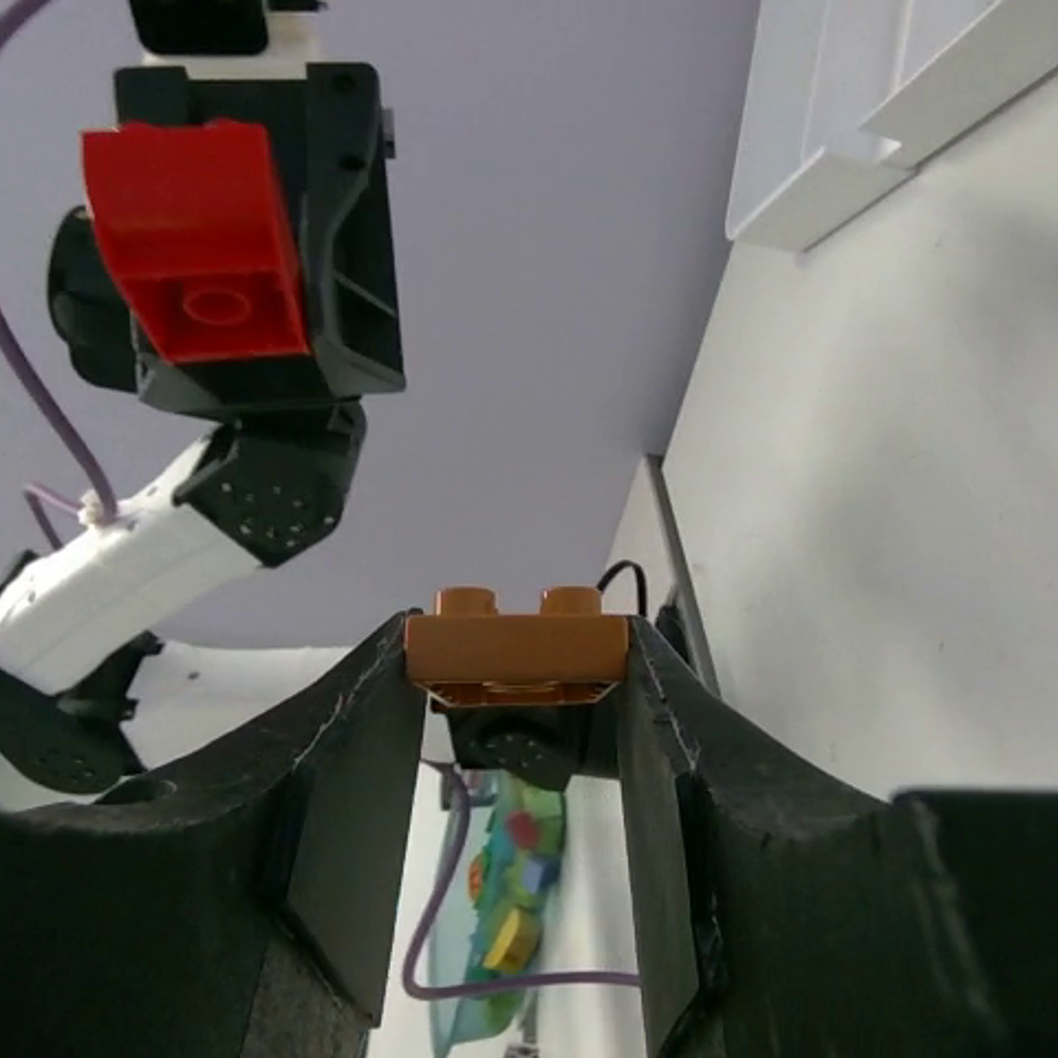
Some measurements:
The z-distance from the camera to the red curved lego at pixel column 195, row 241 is 0.147 m.
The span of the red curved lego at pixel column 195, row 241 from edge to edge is 0.032 m.
